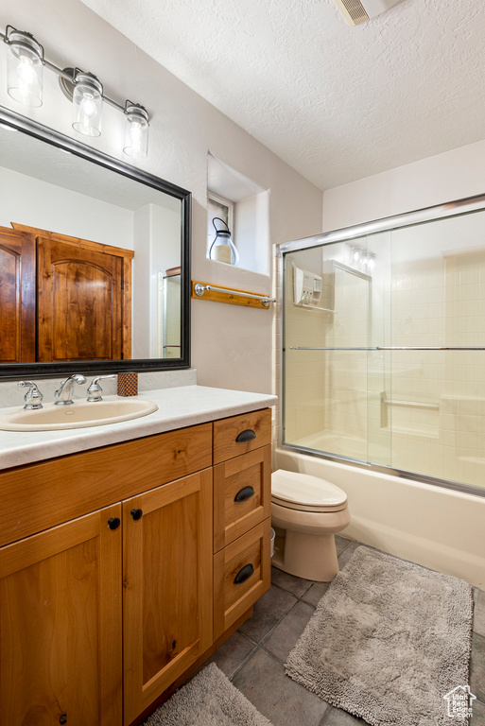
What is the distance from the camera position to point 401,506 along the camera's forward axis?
1.83 m

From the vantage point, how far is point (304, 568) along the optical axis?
64.6 inches

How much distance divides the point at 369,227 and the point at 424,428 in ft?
4.32

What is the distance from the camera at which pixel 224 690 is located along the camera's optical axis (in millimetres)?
1086

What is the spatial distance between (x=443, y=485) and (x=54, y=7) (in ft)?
8.43

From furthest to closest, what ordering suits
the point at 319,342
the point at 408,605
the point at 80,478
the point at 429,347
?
1. the point at 319,342
2. the point at 429,347
3. the point at 408,605
4. the point at 80,478

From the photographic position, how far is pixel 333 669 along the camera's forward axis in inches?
45.6

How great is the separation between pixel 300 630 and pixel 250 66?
2411 mm

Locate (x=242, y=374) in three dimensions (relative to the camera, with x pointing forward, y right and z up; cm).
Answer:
(208, 0, -7)

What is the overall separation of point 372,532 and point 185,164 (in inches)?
85.9

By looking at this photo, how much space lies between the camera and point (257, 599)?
138 cm

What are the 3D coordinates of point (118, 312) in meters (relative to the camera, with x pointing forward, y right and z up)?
(1.41, -0.51, 0.21)

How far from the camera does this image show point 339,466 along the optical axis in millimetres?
2064

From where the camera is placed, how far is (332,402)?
8.10ft

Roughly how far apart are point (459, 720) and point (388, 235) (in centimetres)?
205

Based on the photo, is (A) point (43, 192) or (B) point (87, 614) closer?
(B) point (87, 614)

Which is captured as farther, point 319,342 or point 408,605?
point 319,342

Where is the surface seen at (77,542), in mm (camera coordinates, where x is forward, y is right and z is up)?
(768, -366, -398)

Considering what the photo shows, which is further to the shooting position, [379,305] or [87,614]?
[379,305]

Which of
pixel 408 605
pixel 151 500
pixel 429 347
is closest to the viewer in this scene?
pixel 151 500

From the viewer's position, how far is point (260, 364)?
7.29 ft

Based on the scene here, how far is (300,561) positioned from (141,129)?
6.77 ft

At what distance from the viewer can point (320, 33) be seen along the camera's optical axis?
4.64 ft
